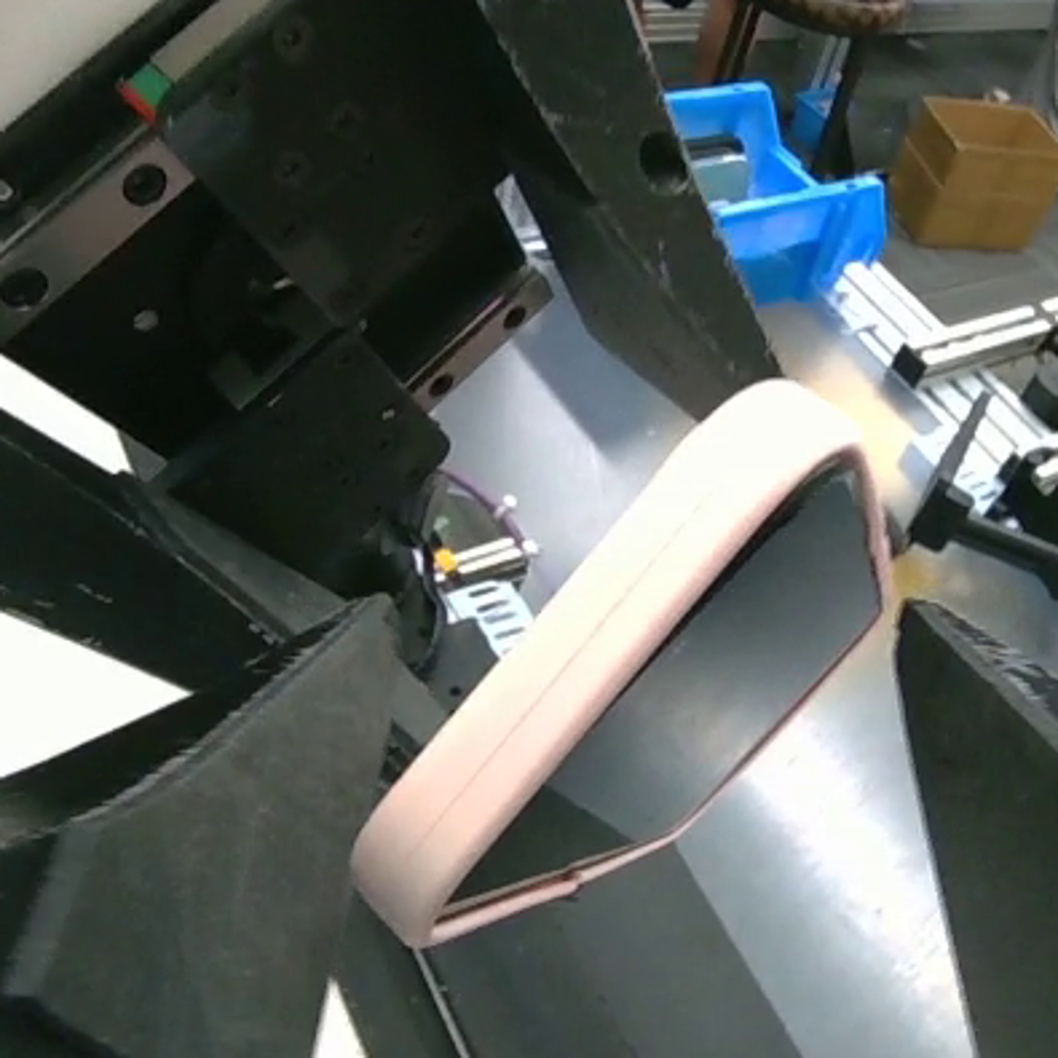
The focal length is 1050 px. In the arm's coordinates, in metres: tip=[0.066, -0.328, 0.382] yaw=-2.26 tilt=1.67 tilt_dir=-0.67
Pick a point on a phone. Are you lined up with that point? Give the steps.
Phone: at (649, 670)
Going straight down, the gripper lands at: (643, 622)
Gap right in the picture ≈ -0.003 m
Gap up in the picture ≈ -0.021 m
Picture right, in the arm's axes = (cos(yaw), sin(yaw)) = (cos(-2.26), sin(-2.26)) = (-0.636, -0.772)
Picture up, in the arm's axes = (-sin(yaw), cos(yaw)) = (0.772, -0.636)
Move = gap right * picture right + gap up * picture up = -0.003 * (-0.636, -0.772) + (-0.021) * (0.772, -0.636) = (-0.014, 0.016) m
Goal = tip + move = (0.066, -0.328) + (-0.014, 0.016) = (0.052, -0.312) m
Length of the move = sqrt((-0.014)^2 + 0.016^2) = 0.021 m
Lined up (within 0.02 m)? 0.021 >= 0.02, so no
